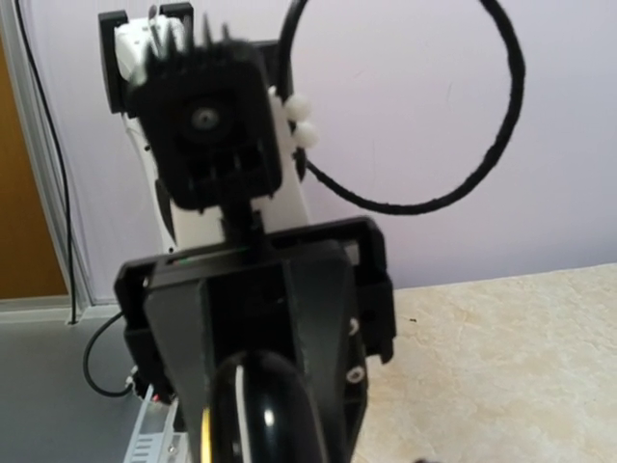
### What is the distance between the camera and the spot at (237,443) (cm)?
Depth: 8.3 cm.

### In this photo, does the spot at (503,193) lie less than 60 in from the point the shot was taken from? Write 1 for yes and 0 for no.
1

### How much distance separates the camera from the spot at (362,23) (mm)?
The camera is 650 mm from the spot at (362,23).

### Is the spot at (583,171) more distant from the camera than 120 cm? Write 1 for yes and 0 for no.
0

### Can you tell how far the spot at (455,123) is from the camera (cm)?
It's about 71.3 cm away.

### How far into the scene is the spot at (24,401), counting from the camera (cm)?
The spot at (24,401) sits about 57.7 cm away.

